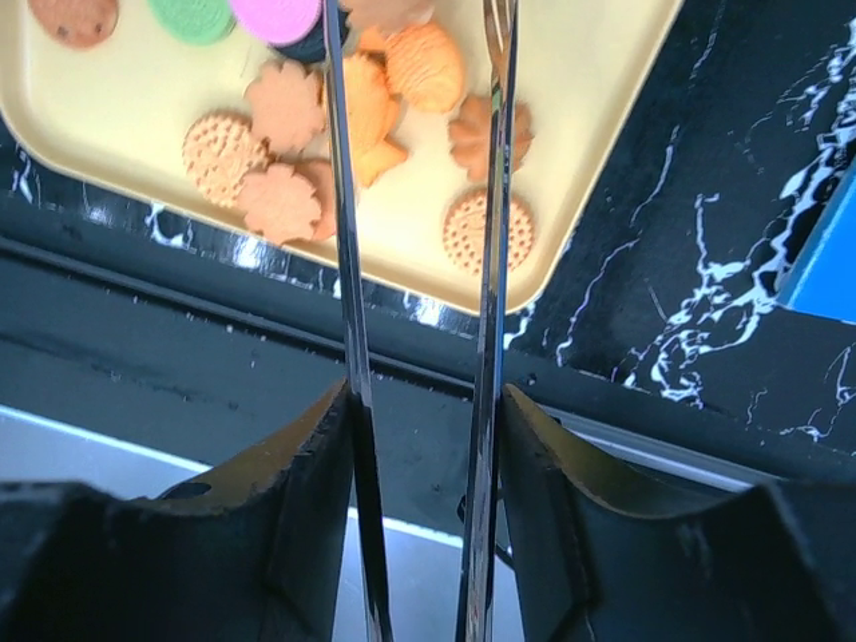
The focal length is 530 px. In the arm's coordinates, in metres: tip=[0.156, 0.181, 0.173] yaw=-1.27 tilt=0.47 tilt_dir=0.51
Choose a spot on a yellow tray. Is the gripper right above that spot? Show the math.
Yellow tray: pixel (104, 114)
Where the gripper would land: (458, 252)
Gap right in the image ≈ -0.192 m
Gap up in the image ≈ 0.073 m
Image right, in the arm's axes = (cos(yaw), sin(yaw)) = (cos(-1.27), sin(-1.27)) = (0.296, -0.955)
Image up, in the arm's axes = (-sin(yaw), cos(yaw)) = (0.955, 0.296)
Move = gap right · image right + gap up · image up = -0.192 · (0.296, -0.955) + 0.073 · (0.955, 0.296) = (0.013, 0.205) m
New position = tip + move = (0.156, 0.181) + (0.013, 0.205) = (0.169, 0.386) m
Length of the move = √(0.013² + 0.205²) = 0.205 m
Lined up (within 0.02 m)? 0.205 ≥ 0.02, so no
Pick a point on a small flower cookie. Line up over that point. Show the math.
Small flower cookie: pixel (284, 96)
Where the gripper would land: (458, 252)
Gap right in the image ≈ -0.086 m
Gap up in the image ≈ 0.080 m
Image right, in the arm's axes = (cos(yaw), sin(yaw)) = (cos(-1.27), sin(-1.27)) = (0.296, -0.955)
Image up, in the arm's axes = (-sin(yaw), cos(yaw)) = (0.955, 0.296)
Move = gap right · image right + gap up · image up = -0.086 · (0.296, -0.955) + 0.080 · (0.955, 0.296) = (0.051, 0.106) m
New position = tip + move = (0.156, 0.181) + (0.051, 0.106) = (0.207, 0.287) m
Length of the move = √(0.051² + 0.106²) = 0.118 m
Already lined up (within 0.02 m)? 0.118 ≥ 0.02, so no
